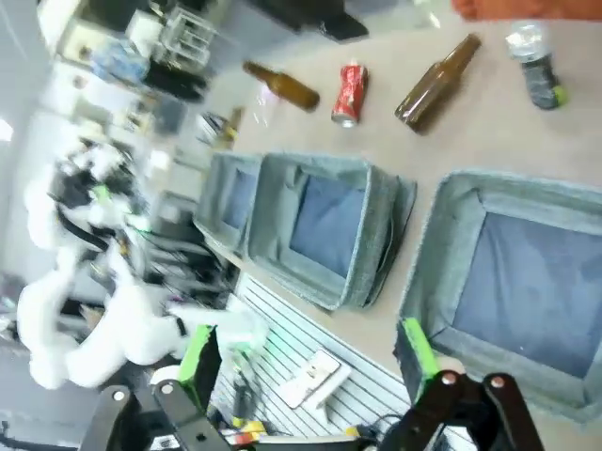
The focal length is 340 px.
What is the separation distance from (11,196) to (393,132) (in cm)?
568.0

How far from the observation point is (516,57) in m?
0.286

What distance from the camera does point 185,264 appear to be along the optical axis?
2.433 metres

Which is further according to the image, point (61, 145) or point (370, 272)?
point (61, 145)

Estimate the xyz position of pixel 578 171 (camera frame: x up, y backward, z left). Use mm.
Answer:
(76, -314, -340)

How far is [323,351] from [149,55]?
15.493 feet

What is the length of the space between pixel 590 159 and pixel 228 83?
385.7 centimetres

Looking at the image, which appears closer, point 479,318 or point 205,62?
point 479,318

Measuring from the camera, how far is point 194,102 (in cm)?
414.1

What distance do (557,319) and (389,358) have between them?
0.830 ft

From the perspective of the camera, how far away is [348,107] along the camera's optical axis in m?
0.609

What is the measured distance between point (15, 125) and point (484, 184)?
17.468 ft

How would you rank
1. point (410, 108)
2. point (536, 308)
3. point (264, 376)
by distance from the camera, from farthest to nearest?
point (264, 376) → point (410, 108) → point (536, 308)

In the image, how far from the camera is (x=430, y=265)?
411mm

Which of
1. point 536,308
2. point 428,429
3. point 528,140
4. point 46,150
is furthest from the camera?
point 46,150

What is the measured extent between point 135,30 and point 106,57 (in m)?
1.053

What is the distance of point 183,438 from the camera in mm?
75

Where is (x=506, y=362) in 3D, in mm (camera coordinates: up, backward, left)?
(-154, -333, -243)

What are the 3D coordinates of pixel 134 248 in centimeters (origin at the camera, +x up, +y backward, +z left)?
(-11.0, -218.9, 116.9)

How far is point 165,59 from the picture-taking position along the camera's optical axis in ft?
13.452

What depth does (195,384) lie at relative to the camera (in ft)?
0.343

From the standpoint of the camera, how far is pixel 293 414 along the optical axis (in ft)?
2.613

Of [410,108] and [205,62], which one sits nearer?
[410,108]
